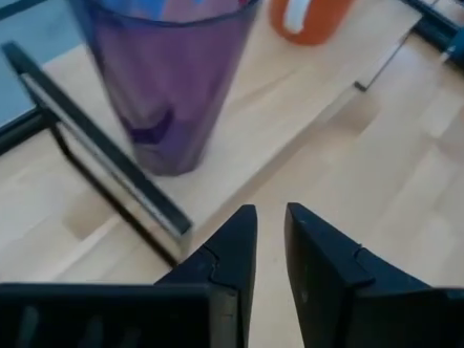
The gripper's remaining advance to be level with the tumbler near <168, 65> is 2.3 inches.
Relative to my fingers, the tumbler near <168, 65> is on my left.
